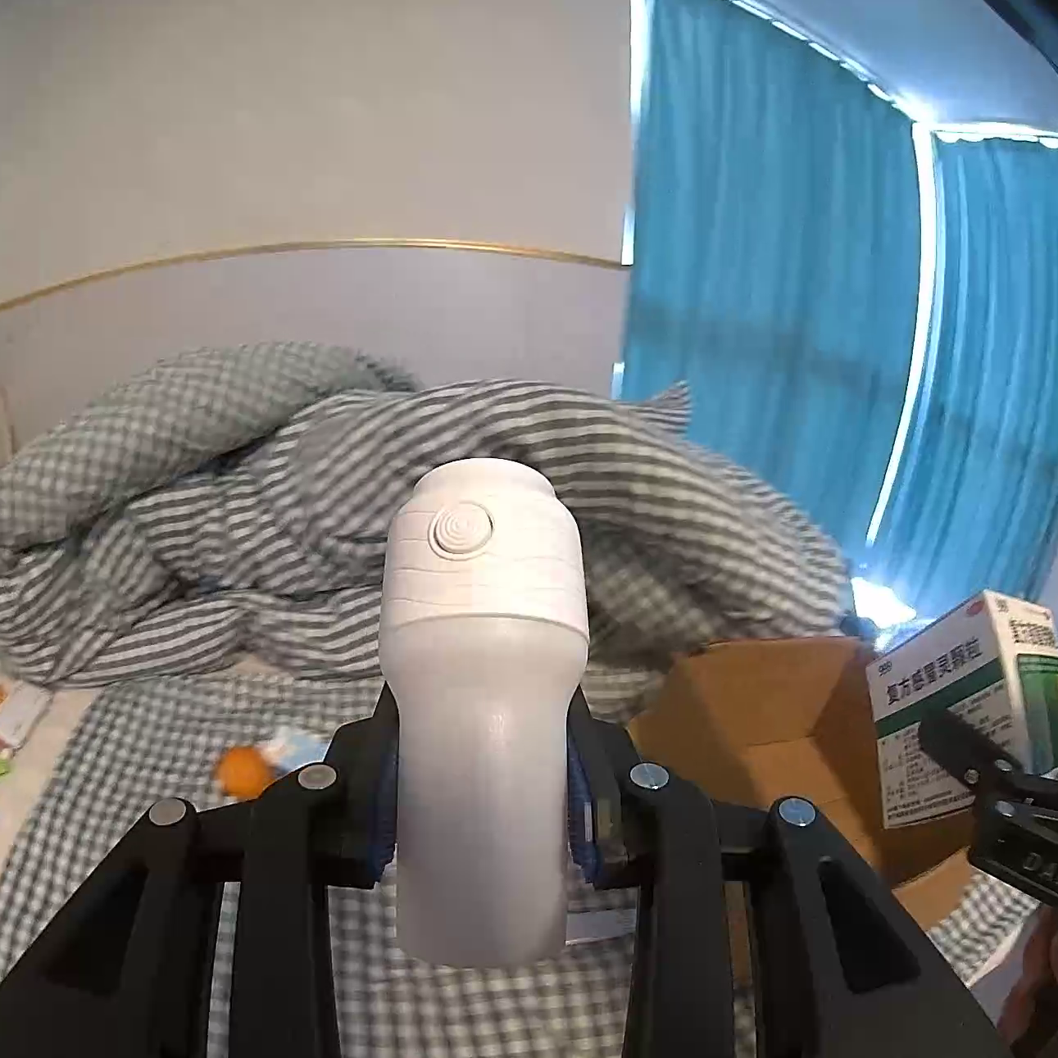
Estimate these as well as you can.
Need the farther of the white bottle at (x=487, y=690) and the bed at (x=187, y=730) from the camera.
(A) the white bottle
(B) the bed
(B) the bed
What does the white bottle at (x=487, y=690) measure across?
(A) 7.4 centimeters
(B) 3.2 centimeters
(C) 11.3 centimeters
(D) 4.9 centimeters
(B) 3.2 centimeters
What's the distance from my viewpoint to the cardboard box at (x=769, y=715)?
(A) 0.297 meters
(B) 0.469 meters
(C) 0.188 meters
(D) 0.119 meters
(B) 0.469 meters
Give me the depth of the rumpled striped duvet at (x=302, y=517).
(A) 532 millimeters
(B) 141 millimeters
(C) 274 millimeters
(A) 532 millimeters
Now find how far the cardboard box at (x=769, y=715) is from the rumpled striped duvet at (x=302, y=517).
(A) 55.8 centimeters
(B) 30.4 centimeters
(A) 55.8 centimeters
